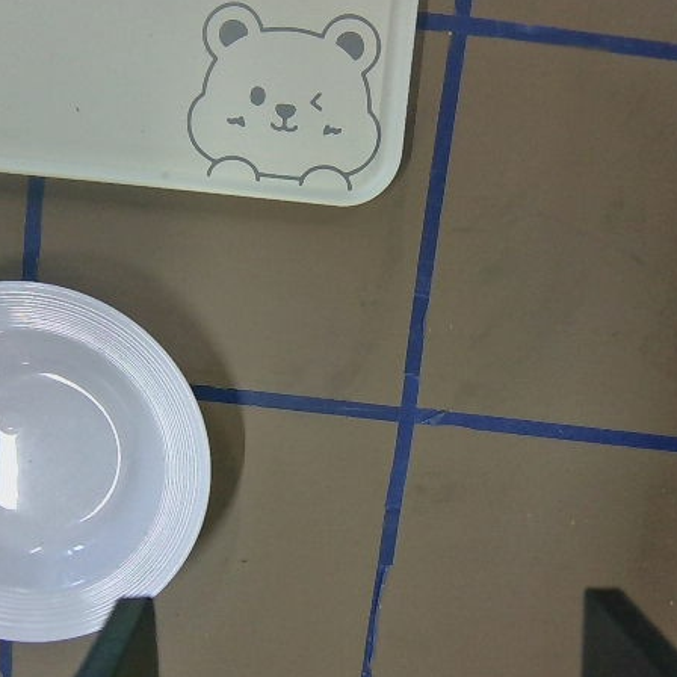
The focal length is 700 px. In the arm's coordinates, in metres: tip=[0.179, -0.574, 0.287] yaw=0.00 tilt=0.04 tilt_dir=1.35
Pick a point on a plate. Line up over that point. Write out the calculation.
Plate: pixel (21, 460)
Spot straight below the gripper: (329, 412)
Offset right in the image: about -0.196 m
Offset up in the image: about -0.026 m
Image right, in the arm's axes = (cos(yaw), sin(yaw)) = (cos(0.00), sin(0.00)) = (1.000, 0.000)
Image up, in the arm's axes = (-sin(yaw), cos(yaw)) = (0.000, 1.000)
Move = offset right * image right + offset up * image up = -0.196 * (1.000, 0.000) + (-0.026) * (0.000, 1.000) = (-0.196, -0.026) m
Goal = tip + move = (0.179, -0.574) + (-0.196, -0.026) = (-0.017, -0.600) m
Length of the move = sqrt((-0.196)^2 + (-0.026)^2) = 0.198 m
Lined up already (within 0.02 m)? 0.198 >= 0.02, so no
